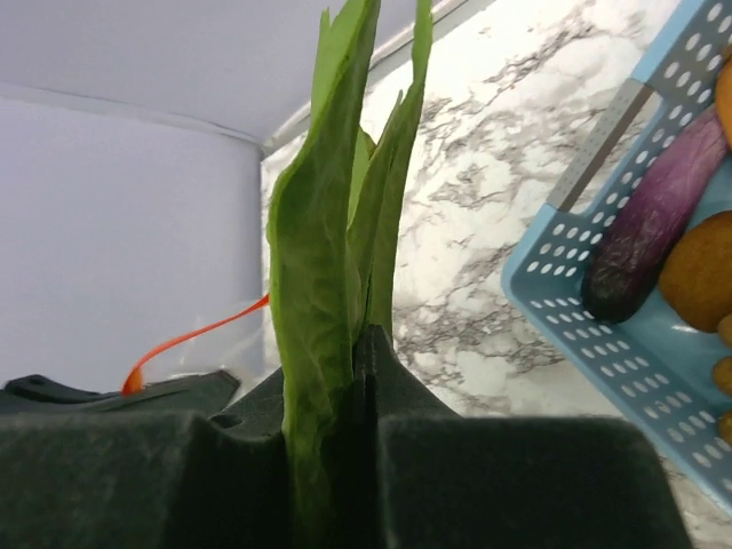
the point at (532, 117) range from camera (centimetres): 38
the point at (515, 382) distance from lens (centimetres): 39
the point at (698, 119) distance from lens (centimetres): 27
